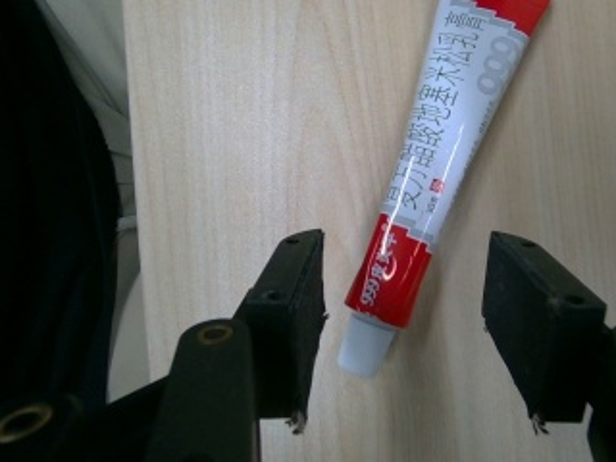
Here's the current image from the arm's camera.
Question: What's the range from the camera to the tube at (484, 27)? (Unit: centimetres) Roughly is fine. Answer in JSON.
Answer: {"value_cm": 13}

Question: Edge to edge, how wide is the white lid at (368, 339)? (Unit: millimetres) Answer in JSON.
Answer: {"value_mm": 13}

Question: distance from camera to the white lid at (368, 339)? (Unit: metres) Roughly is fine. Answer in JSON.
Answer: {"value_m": 0.13}

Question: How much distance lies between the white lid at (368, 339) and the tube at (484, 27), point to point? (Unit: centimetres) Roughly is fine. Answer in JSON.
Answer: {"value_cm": 10}

